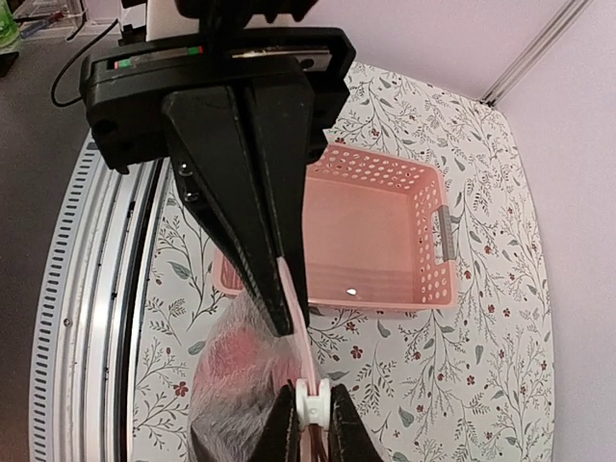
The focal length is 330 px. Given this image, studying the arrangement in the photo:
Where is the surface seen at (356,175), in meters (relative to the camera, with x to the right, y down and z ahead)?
(0.070, -0.079, 0.479)

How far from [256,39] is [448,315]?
470 mm

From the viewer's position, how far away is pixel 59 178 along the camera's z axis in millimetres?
390

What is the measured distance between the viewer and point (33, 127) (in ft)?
1.325

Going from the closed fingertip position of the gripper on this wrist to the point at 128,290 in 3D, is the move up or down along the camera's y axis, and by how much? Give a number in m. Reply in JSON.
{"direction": "down", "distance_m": 0.025}

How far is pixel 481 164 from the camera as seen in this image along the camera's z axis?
0.605 m

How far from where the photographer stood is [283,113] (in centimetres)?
9.4

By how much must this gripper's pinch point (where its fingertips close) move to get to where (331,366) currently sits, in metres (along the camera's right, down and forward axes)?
(0.027, 0.123, 0.300)

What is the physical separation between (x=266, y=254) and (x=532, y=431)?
0.631 metres

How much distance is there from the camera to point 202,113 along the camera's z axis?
8.6 centimetres

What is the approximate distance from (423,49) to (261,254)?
0.740m

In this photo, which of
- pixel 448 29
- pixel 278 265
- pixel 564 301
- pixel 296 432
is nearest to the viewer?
pixel 296 432

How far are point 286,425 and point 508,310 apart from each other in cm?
55.8

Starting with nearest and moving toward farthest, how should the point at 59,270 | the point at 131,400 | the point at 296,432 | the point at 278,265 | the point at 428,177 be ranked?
the point at 296,432
the point at 278,265
the point at 131,400
the point at 59,270
the point at 428,177

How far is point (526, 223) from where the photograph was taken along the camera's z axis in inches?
22.81

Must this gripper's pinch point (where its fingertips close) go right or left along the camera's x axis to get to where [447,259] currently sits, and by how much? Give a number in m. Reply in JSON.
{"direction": "right", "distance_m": 0.176}

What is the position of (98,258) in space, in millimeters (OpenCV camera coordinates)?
(-277, 39, 369)

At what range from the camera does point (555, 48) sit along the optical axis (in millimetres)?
518

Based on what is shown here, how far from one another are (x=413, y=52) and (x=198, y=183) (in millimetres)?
734

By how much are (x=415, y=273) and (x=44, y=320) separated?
0.523 metres

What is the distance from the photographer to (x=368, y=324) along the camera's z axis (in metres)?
0.425

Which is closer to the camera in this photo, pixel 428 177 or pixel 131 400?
pixel 131 400

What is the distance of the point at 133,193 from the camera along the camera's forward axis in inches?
16.32

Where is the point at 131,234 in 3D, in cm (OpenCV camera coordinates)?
(-23.7, 0.7, 39.3)

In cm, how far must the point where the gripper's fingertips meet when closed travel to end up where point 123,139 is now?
10.4

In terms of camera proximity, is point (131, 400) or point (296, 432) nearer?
point (296, 432)

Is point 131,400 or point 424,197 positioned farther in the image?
point 424,197
